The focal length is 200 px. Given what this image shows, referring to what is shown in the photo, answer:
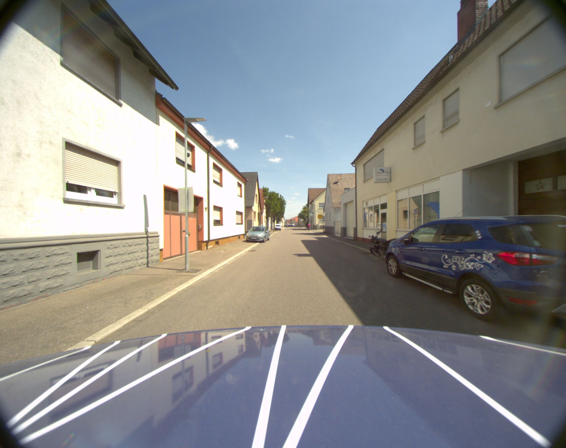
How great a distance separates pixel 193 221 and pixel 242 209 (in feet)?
31.7

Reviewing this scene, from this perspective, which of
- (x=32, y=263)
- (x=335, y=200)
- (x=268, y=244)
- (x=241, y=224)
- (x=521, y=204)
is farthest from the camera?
(x=335, y=200)

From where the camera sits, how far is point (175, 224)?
9404 mm

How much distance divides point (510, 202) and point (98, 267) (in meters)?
13.0

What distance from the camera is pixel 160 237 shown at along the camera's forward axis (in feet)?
25.9

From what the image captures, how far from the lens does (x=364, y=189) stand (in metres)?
15.9

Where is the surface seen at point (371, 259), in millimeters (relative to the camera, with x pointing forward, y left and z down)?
(9170, -4049, 1544)

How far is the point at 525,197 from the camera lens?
21.7 ft

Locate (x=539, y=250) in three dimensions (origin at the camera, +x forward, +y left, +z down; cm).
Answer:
(304, -392, 37)

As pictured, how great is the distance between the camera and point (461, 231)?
365cm

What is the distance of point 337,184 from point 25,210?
29.8m

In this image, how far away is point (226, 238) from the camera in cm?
1546

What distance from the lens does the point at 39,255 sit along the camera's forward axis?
4.06 metres

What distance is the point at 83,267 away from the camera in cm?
509

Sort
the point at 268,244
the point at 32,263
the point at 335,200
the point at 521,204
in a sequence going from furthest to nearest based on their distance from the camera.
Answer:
the point at 335,200, the point at 268,244, the point at 521,204, the point at 32,263

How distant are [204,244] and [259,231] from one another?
29.1 ft

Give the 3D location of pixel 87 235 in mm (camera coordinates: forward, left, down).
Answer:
(5097, 5048, 230)

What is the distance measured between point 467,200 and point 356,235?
11.2 metres

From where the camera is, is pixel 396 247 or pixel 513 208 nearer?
pixel 396 247

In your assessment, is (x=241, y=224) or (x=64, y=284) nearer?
(x=64, y=284)

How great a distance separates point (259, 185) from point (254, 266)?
2550cm

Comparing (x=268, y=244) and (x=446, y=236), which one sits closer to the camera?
(x=446, y=236)

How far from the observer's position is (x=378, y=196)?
44.0 ft
